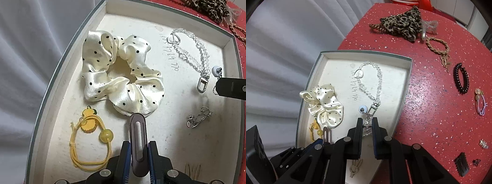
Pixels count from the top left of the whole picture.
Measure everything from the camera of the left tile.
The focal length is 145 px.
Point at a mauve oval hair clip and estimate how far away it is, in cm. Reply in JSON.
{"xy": [137, 145], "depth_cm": 12.7}
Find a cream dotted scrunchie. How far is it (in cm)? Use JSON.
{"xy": [119, 75], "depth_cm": 14.6}
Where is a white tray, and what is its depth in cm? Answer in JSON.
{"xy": [229, 47], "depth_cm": 18.2}
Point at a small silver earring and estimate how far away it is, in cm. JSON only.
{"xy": [199, 119], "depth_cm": 16.0}
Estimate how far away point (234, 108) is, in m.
0.155
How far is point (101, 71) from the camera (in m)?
0.133
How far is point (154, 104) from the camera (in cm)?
14.6
